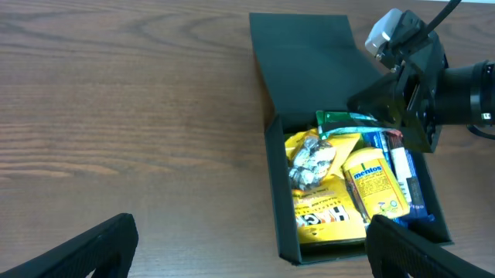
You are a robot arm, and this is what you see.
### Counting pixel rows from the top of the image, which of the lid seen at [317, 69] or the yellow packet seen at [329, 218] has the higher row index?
the yellow packet

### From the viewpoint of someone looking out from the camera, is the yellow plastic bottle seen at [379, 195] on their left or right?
right

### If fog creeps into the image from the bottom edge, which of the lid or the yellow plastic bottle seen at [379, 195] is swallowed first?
the yellow plastic bottle

